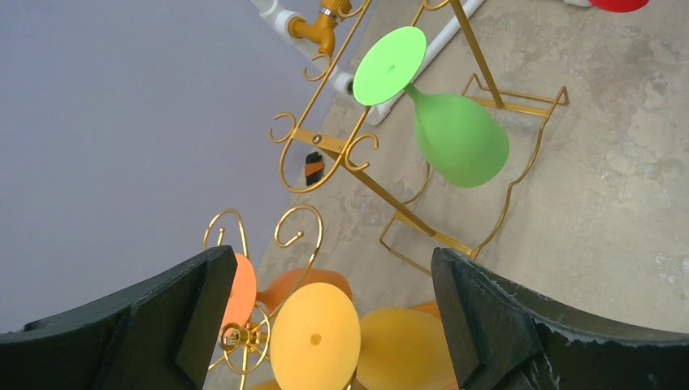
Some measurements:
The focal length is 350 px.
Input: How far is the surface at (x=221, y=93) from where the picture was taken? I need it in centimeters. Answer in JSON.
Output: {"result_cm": 65.4}
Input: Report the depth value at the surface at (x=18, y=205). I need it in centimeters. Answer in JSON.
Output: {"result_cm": 47.4}
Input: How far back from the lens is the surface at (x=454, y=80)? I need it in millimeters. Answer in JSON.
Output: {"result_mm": 679}
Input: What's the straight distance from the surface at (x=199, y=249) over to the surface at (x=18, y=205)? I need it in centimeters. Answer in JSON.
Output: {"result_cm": 27.6}
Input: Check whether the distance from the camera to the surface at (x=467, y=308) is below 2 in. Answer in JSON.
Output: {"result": false}
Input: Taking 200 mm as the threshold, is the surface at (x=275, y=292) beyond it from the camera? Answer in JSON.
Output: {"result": true}
